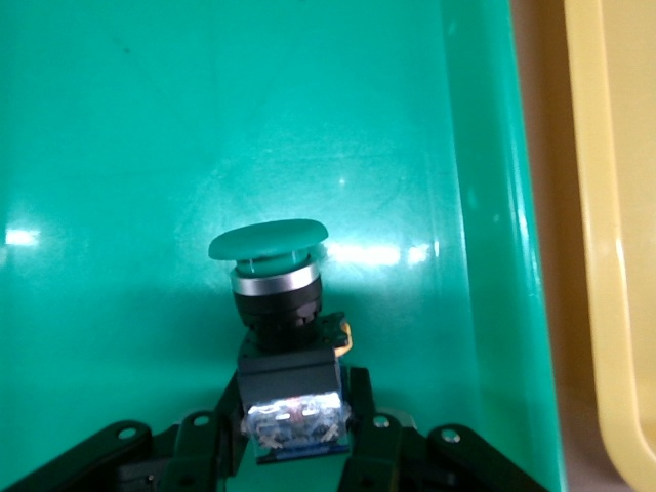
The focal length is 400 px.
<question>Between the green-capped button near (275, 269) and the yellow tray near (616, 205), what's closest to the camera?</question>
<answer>the green-capped button</answer>
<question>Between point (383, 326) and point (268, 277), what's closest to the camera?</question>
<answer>point (268, 277)</answer>
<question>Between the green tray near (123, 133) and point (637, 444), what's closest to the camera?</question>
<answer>point (637, 444)</answer>
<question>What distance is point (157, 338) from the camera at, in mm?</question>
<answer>171 millimeters</answer>
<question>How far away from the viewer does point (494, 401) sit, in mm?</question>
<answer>165 millimeters</answer>
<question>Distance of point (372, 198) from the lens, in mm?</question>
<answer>178 millimeters</answer>
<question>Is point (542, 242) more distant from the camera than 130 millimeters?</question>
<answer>yes</answer>
